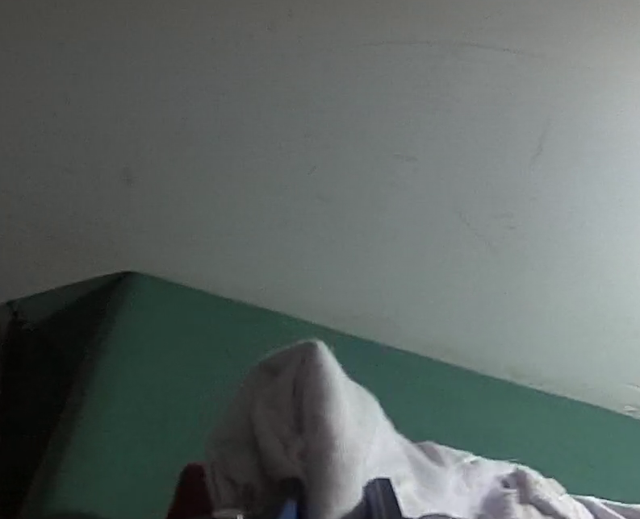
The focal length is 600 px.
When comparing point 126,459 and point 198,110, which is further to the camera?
point 198,110

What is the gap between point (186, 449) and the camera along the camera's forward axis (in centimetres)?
37.6

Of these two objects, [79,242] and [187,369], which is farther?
[79,242]

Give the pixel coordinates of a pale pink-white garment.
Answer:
(320,421)

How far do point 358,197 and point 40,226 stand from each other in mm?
290

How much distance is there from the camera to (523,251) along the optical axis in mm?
562

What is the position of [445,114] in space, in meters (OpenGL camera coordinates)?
(0.106, 0.126, -0.501)

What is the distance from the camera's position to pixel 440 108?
0.498 metres

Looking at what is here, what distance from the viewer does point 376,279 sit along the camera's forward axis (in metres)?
0.563

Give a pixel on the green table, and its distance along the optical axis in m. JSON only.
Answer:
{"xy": [207, 372], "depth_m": 0.453}

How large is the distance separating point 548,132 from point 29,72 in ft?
1.495

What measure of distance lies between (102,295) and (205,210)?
5.04 inches

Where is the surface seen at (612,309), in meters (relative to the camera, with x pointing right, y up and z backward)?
(0.318, -0.049, -0.599)

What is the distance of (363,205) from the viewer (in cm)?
53.0

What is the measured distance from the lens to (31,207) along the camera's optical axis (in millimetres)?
500

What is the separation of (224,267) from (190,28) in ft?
0.709

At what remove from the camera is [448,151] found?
0.515 meters

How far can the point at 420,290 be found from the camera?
571 mm

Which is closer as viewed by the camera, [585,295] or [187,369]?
[187,369]
